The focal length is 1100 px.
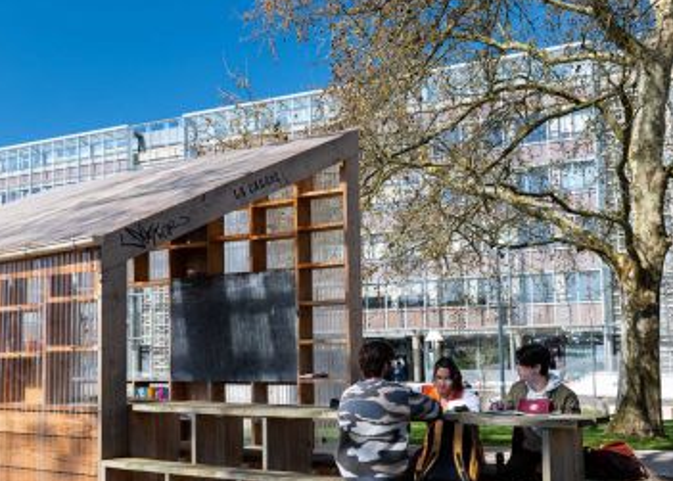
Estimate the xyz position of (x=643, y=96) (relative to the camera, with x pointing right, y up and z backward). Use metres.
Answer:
(4.63, 2.17, -16.59)

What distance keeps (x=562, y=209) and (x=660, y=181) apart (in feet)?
7.81

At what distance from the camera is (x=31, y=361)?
35.3 ft

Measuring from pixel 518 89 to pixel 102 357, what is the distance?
29.7ft

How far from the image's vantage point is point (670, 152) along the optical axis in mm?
25025

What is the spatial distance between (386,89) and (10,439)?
22.9ft

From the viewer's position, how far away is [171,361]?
1301 centimetres

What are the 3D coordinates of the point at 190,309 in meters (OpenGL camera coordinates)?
(-1.72, -0.81, -12.93)

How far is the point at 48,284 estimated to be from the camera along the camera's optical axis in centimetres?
1058

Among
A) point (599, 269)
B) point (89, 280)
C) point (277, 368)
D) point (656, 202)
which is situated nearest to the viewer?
point (89, 280)

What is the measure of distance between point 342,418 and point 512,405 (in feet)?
4.99

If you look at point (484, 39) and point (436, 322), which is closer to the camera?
point (484, 39)

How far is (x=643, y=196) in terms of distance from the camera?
16813 millimetres

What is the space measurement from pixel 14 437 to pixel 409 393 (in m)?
4.75

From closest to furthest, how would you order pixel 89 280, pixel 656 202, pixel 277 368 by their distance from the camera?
1. pixel 89 280
2. pixel 277 368
3. pixel 656 202

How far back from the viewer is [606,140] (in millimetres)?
21663

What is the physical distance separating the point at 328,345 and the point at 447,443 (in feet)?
13.3

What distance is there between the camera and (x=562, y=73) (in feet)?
72.0

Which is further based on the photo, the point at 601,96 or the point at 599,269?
the point at 599,269

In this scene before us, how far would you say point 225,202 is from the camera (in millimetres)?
10863

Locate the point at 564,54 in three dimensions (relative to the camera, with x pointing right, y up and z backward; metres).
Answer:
(3.71, 3.03, -17.84)

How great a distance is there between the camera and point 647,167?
16.8 m

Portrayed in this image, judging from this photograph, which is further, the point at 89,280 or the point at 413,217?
the point at 413,217
